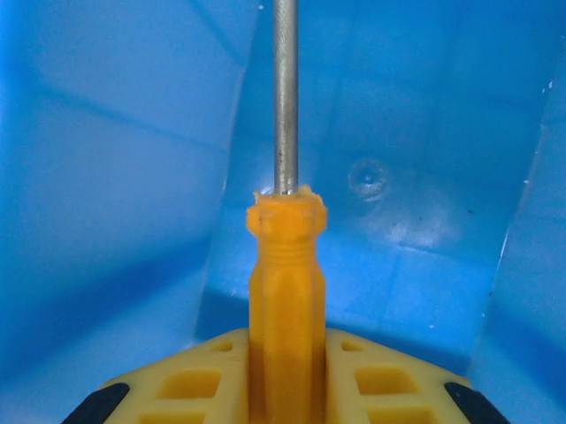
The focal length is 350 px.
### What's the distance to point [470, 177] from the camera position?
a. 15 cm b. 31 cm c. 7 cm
a

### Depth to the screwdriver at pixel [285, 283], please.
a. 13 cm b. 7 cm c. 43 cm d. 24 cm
b

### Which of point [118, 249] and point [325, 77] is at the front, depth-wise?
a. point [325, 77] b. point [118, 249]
b

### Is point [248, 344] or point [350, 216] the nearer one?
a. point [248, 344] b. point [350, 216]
a

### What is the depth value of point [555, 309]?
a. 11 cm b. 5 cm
a

